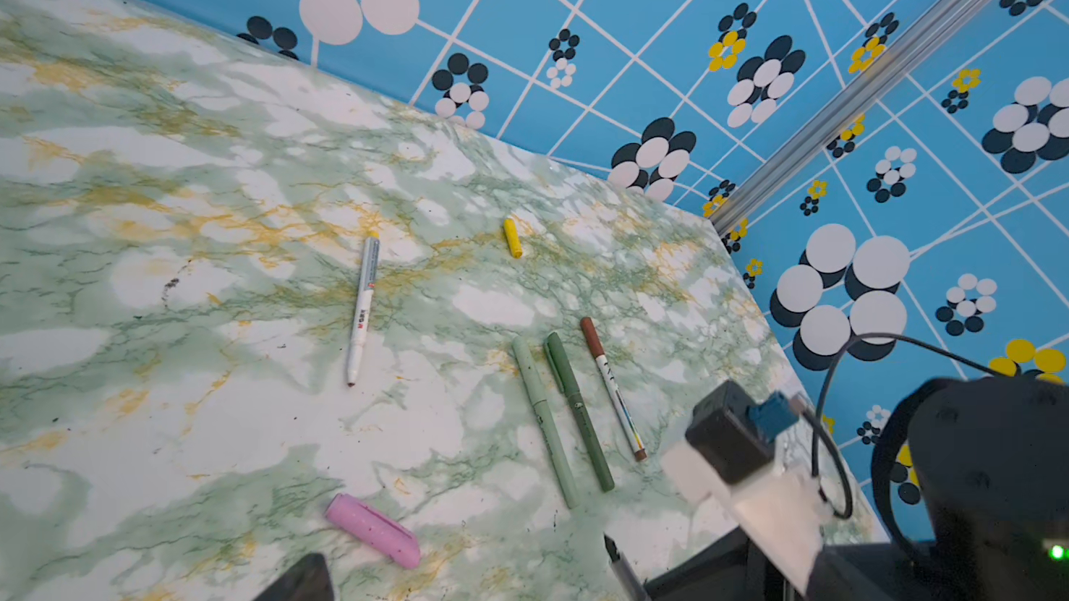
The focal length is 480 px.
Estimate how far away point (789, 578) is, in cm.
21.4
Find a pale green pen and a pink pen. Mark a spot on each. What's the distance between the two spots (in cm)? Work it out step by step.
Pale green pen: at (519, 346), depth ≈ 42.0 cm
Pink pen: at (351, 515), depth ≈ 26.9 cm
Difference across the image ≈ 10.9 cm
Depth difference = 42.0 - 26.9 = 15.1 cm
Straight-line distance = sqrt(difference across the image^2 + depth difference^2) = sqrt(10.9^2 + 15.1^2) = 18.6 cm
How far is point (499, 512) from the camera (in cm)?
33.6
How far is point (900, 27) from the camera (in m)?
0.740
